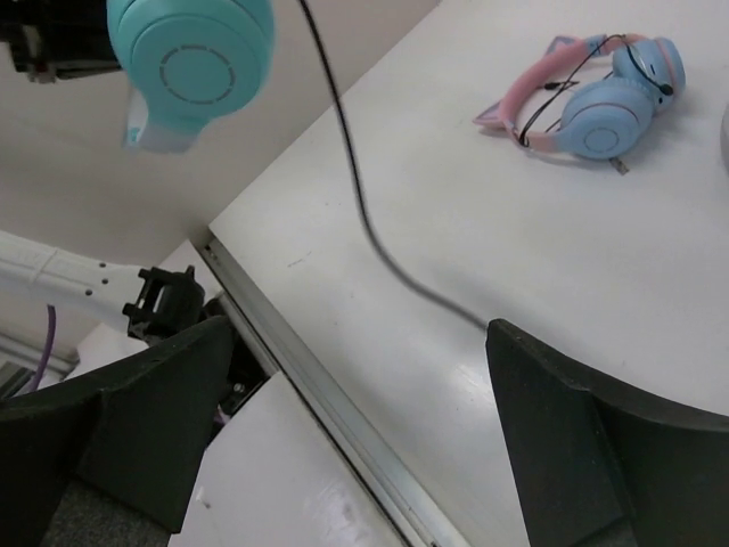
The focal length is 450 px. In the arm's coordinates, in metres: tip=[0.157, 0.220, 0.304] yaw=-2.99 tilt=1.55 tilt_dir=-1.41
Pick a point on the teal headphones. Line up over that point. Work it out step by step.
Teal headphones: at (194, 56)
Going straight down, the gripper lands at: (536, 499)
Error right in the picture ~ -0.053 m
Error up in the picture ~ 0.123 m
Picture right, in the arm's axes = (cos(yaw), sin(yaw)) = (cos(-2.99), sin(-2.99)) = (-0.989, -0.151)
Picture up, in the arm's axes = (-sin(yaw), cos(yaw)) = (0.151, -0.989)
Move = error right * picture right + error up * picture up = -0.053 * (-0.989, -0.151) + 0.123 * (0.151, -0.989) = (0.071, -0.114) m
Target = tip + move = (0.157, 0.220) + (0.071, -0.114) = (0.228, 0.106) m
Distance to move = sqrt(0.071**2 + (-0.114)**2) = 0.134 m
Lined up before moving (within 0.02 m)? 0.134 >= 0.02, so no
